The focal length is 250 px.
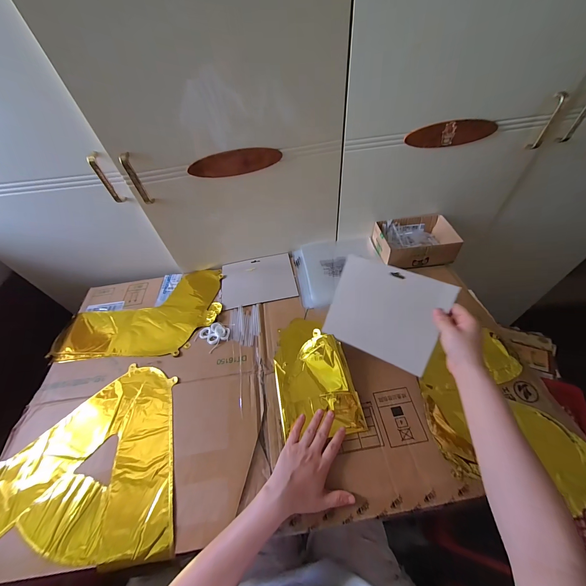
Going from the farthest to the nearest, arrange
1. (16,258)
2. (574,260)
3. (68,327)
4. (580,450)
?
(574,260) → (16,258) → (68,327) → (580,450)

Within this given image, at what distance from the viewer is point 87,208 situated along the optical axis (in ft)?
2.83

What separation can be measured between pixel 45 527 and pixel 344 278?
2.128 feet

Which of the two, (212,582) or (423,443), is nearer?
(212,582)

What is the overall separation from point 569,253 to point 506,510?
3.820ft

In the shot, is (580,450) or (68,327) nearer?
(580,450)

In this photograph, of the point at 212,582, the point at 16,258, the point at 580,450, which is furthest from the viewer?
the point at 16,258

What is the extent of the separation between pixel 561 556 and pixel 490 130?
0.70 m

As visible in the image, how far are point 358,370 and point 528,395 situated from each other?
30.7cm

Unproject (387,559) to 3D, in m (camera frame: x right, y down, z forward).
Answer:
(0.177, 0.501, 0.474)

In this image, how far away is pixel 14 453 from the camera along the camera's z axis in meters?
0.48

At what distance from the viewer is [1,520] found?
420 millimetres

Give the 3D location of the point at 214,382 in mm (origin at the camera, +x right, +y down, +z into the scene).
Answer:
(-162, 185, 522)

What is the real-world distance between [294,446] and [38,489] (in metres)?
0.45

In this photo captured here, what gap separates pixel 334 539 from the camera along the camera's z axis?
0.47 metres

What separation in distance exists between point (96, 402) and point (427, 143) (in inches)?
34.97

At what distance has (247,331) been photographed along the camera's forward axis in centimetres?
58.6

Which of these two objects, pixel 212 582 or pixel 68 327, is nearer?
pixel 212 582

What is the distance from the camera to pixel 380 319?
0.48 metres

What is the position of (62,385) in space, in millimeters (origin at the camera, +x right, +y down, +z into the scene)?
(-511, 204, 559)

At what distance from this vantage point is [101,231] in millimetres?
914

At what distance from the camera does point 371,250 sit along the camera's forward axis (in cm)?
74.1

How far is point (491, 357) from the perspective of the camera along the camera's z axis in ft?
1.69
